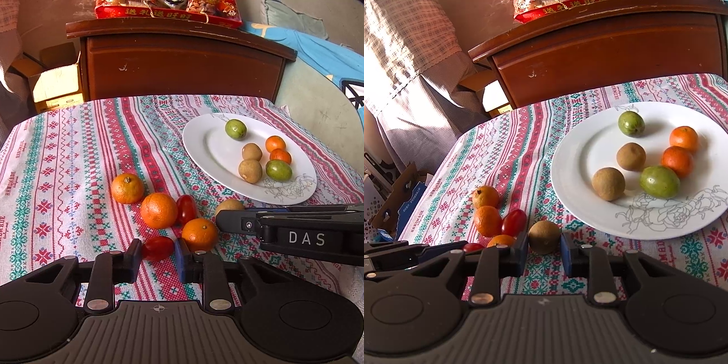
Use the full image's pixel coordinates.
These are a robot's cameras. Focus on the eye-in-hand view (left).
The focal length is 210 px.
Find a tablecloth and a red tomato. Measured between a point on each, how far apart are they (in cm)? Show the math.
Tablecloth: at (53, 168), depth ≈ 23.1 cm
Red tomato: at (157, 248), depth ≈ 15.6 cm
Difference in the image plane ≈ 14.8 cm
Depth difference = 23.1 − 15.6 = 7.5 cm
Straight-line distance = √(difference in the image plane² + depth difference²) = √(14.8² + 7.5²) = 16.6 cm
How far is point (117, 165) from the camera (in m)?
0.23
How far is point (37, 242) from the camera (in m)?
0.16
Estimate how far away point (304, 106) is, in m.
0.37
